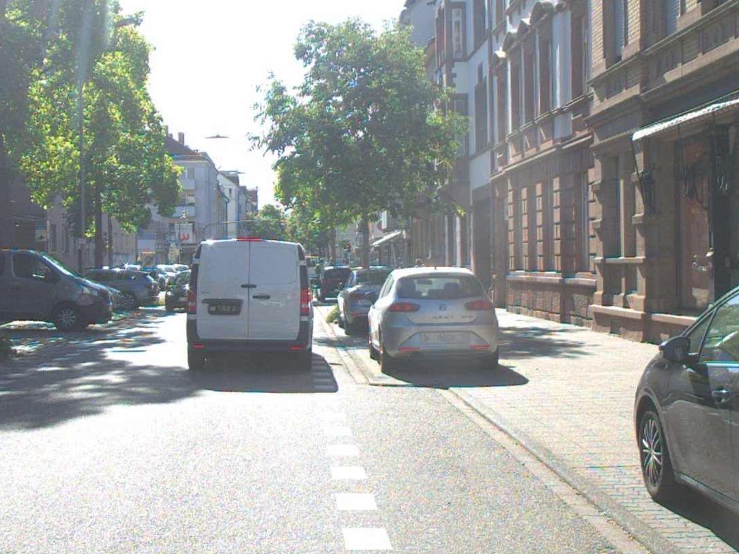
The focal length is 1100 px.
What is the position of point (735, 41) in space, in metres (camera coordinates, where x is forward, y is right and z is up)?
(16.81, 5.53, 3.40)

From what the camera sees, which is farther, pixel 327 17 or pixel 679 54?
pixel 327 17

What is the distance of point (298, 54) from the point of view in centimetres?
3100

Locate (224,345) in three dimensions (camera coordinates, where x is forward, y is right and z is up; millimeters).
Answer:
(15400, -2038, -920)

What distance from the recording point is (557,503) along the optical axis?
730 cm

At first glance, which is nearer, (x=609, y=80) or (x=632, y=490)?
(x=632, y=490)

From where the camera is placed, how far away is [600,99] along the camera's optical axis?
78.1ft

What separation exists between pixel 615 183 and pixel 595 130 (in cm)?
137

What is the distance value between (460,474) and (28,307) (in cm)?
2084

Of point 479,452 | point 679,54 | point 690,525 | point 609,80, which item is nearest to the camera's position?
point 690,525

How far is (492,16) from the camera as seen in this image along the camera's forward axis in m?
36.5

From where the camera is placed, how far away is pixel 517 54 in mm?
31885

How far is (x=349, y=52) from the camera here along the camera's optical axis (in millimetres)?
29118

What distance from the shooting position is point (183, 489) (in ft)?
24.3

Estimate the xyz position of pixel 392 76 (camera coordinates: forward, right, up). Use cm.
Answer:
(3109, 65, 540)

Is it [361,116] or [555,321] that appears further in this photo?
[361,116]

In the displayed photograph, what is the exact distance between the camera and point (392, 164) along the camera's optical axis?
30313 mm

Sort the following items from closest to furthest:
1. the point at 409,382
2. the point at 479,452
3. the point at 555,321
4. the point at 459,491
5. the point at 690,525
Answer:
the point at 690,525 < the point at 459,491 < the point at 479,452 < the point at 409,382 < the point at 555,321

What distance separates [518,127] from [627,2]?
438 inches

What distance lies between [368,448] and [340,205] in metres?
20.5

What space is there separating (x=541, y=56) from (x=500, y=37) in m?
6.33

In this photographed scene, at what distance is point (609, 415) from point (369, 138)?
20.1 meters

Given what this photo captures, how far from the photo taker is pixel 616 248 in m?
23.6
